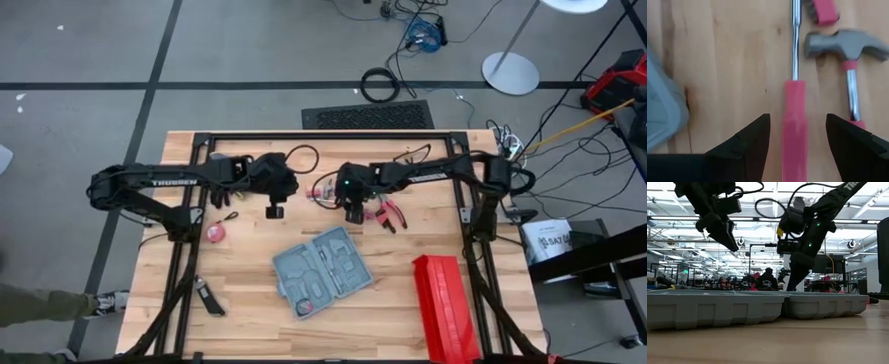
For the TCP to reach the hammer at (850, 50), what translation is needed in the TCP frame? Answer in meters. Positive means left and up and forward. -0.046, 0.040, 0.044
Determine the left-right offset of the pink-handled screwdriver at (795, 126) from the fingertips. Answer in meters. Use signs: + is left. 0.001
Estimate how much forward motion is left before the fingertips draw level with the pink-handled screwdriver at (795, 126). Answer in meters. 0.016
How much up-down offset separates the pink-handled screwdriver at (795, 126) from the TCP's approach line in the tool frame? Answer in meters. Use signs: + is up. -0.015
